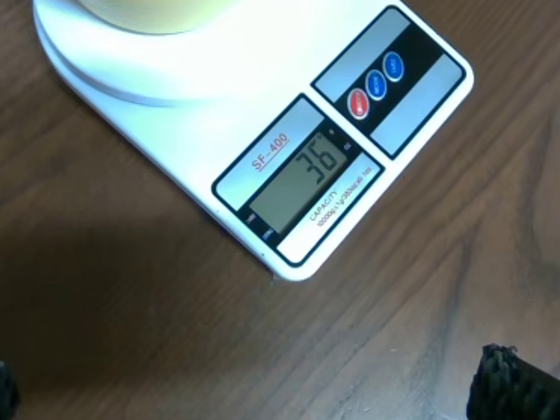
How far is pixel x=184, y=80 from me, looking through this camera in centimeters?
23.1cm
What's the depth to pixel x=509, y=188 in centimeters?
26.3cm
From the camera's point of view, is pixel x=183, y=176 more than 40cm away? Return a boolean.
false
I'd like the distance from the camera to pixel x=340, y=182. In centimeters, please.
23.7cm
Estimate how far from the lens pixel x=242, y=259 is. In centimeters, please.
23.7cm
What's the distance from my viewpoint to pixel x=234, y=101 in centimeters?
23.5cm
Camera-to-pixel x=163, y=29 range in centimeters?
22.8cm
